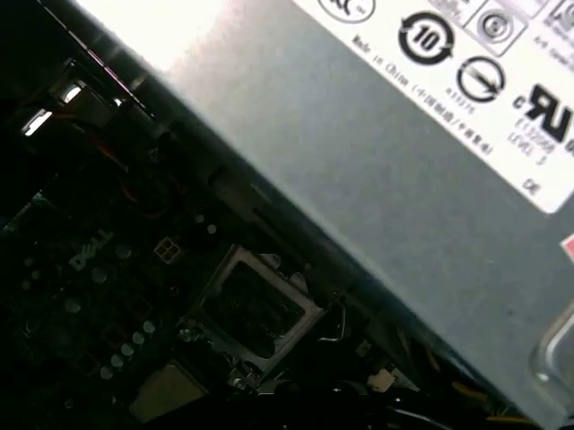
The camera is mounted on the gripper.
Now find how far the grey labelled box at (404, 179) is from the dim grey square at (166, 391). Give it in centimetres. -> 17.1
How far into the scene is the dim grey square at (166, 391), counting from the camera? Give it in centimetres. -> 16.9
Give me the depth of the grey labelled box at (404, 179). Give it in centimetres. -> 4.2
